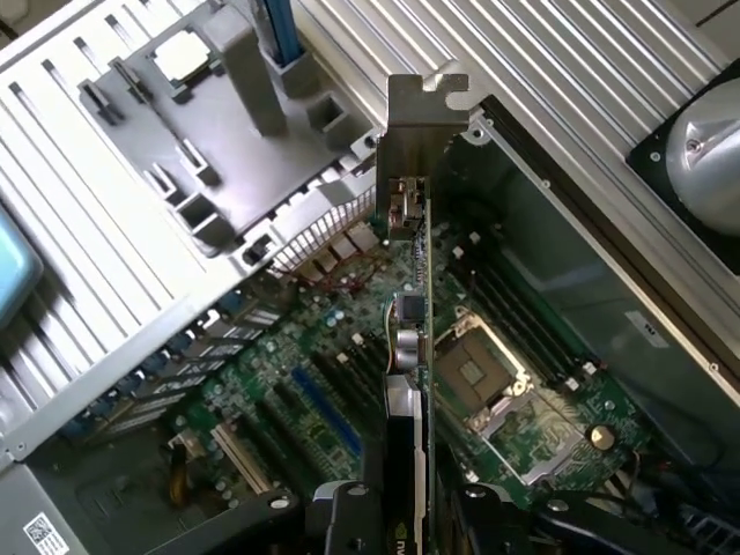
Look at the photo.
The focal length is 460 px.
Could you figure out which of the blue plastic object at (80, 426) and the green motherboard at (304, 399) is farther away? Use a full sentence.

When the blue plastic object at (80, 426) and the green motherboard at (304, 399) are compared by camera distance, the farther is the green motherboard.

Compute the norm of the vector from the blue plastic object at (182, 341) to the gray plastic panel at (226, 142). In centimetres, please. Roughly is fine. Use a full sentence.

The blue plastic object at (182, 341) and the gray plastic panel at (226, 142) sit about 24 centimetres from each other.

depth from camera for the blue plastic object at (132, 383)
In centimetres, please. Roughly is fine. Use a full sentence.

The blue plastic object at (132, 383) has a depth from the camera of 28 centimetres.

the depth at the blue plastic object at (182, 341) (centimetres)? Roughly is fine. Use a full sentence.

The camera is separated from the blue plastic object at (182, 341) by 28 centimetres.

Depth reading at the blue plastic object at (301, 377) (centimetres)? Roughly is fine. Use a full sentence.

The blue plastic object at (301, 377) lies at roughly 39 centimetres from the camera.

